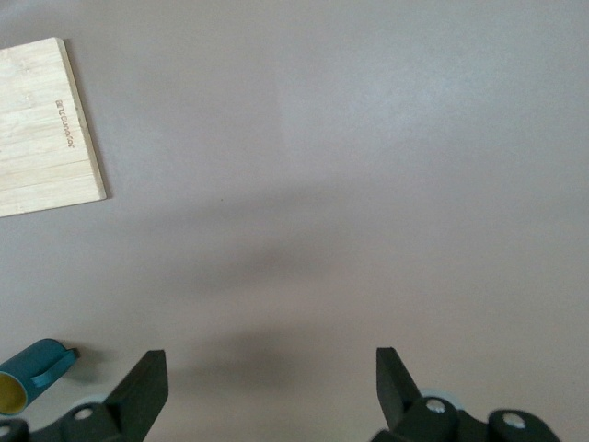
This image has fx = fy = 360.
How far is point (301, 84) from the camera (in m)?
0.489
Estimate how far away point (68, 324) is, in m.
0.627
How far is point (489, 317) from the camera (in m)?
0.531
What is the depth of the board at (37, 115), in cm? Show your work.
Physical size: about 24.0 cm
Opposite edges: (25, 44), (53, 208)
Apparent size = sqrt((53 - 25)^2 + (208 - 44)^2) = 166 px
Distance from the camera = focal length * physical size / apparent size = 360 * 24.0 / 166 = 52.0 cm
